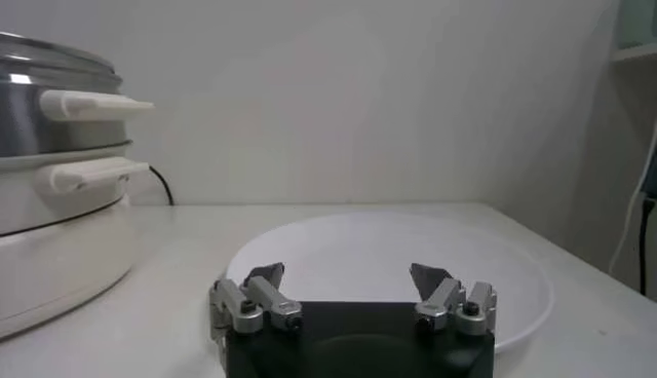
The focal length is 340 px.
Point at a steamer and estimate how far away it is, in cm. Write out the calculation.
Location: (51, 236)
Edges: (76, 48), (76, 306)
Size in the image = 306 - 48 = 258 px
Actual size ≈ 23.2 cm
Distance from the camera = focal length · actual size / size in the image = 340 · 23.2 / 258 = 30.6 cm
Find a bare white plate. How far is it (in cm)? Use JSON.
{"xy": [390, 257], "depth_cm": 42.8}
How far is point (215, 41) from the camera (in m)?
0.616
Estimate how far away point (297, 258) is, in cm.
40.9
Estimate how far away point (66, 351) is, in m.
0.263
